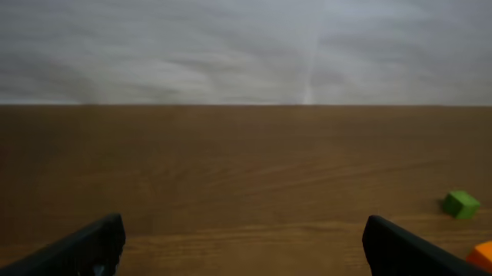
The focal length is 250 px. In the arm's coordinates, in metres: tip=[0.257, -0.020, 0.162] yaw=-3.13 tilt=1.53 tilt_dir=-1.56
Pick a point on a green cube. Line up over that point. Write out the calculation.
Green cube: at (460, 203)
Spot straight below the gripper: below the image
Error right in the image ~ 0.294 m
Error up in the image ~ 0.203 m
Image right, in the arm's axes = (cos(yaw), sin(yaw)) = (cos(-3.13), sin(-3.13)) = (-1.000, -0.012)
Image up, in the arm's axes = (-sin(yaw), cos(yaw)) = (0.012, -1.000)
Move = error right * image right + error up * image up = 0.294 * (-1.000, -0.012) + 0.203 * (0.012, -1.000) = (-0.292, -0.207) m
Target = tip + move = (0.257, -0.020) + (-0.292, -0.207) = (-0.035, -0.227) m
Length of the move = sqrt((-0.292)**2 + (-0.207)**2) = 0.358 m
Lined up before moving (within 0.02 m)? 0.358 >= 0.02, so no
